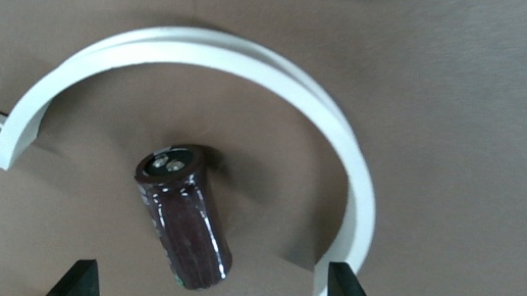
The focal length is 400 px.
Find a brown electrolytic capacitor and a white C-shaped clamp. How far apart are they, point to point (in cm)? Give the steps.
Brown electrolytic capacitor: at (182, 217), depth ≈ 16.4 cm
White C-shaped clamp: at (213, 53), depth ≈ 13.2 cm
Gap in the image plane ≈ 6.3 cm
Depth gap = 16.4 - 13.2 = 3.2 cm
Distance = sqrt(gap in the image plane^2 + depth gap^2) = sqrt(6.3^2 + 3.2^2) = 7.1 cm
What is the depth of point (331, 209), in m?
0.189
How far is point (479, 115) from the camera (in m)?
0.161
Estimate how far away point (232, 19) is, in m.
0.150
